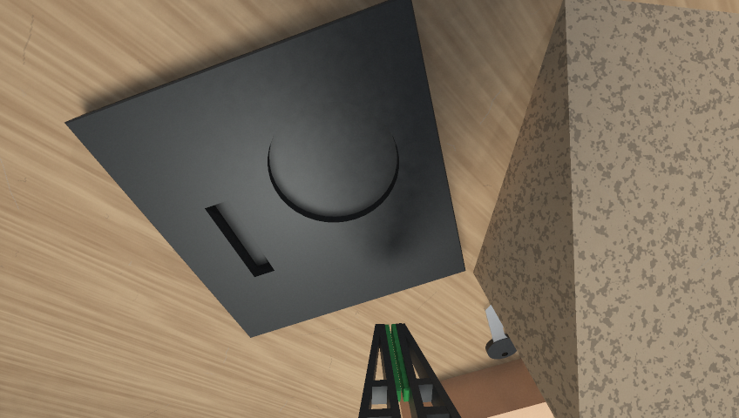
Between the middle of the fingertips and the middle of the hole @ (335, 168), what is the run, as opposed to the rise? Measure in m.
0.055 m.
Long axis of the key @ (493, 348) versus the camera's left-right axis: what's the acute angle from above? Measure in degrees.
60°.
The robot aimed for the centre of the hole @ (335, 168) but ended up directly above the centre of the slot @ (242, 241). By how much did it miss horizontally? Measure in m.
0.046 m.
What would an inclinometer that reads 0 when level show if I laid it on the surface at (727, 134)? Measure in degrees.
35°.
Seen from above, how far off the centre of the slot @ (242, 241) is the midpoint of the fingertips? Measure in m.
0.058 m.
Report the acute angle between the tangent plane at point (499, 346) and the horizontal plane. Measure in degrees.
1°.
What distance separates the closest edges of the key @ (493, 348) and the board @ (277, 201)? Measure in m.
0.039 m.
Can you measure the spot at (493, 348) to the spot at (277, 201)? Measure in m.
0.157 m.
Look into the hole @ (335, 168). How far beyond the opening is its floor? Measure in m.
0.004 m.
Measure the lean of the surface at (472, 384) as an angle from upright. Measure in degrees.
0°.
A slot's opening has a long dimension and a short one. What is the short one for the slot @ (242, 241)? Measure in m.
0.009 m.
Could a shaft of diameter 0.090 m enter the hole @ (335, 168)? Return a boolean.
False
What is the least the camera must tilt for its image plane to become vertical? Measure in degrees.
58°.
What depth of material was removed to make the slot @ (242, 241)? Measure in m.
0.007 m.
